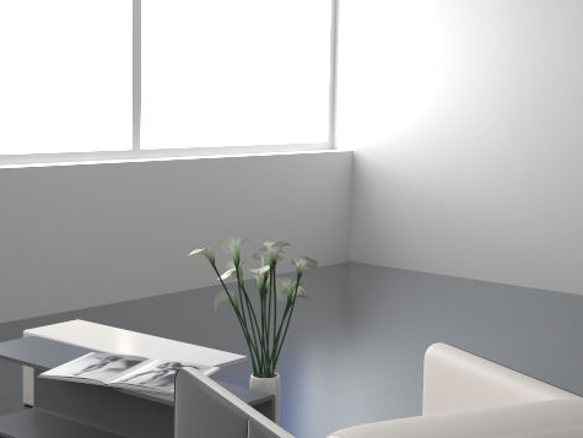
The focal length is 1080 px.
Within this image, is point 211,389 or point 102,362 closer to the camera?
point 211,389

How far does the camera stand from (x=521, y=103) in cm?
745

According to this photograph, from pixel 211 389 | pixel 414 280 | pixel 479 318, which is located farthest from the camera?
pixel 414 280

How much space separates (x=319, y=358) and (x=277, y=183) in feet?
8.38

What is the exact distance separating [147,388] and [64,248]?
113 inches

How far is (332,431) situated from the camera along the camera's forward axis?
4269 mm

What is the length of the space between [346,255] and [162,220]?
6.57 feet

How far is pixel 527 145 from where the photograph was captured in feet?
24.4

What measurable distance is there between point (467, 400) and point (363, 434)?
823mm

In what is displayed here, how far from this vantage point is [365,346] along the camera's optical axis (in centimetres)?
569

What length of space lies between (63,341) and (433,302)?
10.4 feet

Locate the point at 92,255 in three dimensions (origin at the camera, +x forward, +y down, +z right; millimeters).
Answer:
(6524, 220, -1201)

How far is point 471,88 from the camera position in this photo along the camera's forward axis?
25.2ft

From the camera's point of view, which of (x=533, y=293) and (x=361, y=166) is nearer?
(x=533, y=293)

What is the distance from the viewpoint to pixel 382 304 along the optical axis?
6.81 metres

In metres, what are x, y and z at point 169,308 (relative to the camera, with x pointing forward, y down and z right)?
(6.56, 0.54, -0.74)

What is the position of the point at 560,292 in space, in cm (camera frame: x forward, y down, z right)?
(735, 49, 182)

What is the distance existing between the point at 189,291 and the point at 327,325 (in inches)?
51.2

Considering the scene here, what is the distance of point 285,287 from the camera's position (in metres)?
4.00

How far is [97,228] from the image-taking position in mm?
6532

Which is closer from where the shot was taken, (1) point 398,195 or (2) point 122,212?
(2) point 122,212

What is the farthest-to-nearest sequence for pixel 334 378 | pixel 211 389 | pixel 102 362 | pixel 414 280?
pixel 414 280, pixel 334 378, pixel 102 362, pixel 211 389

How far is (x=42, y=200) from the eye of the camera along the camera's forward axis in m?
6.20
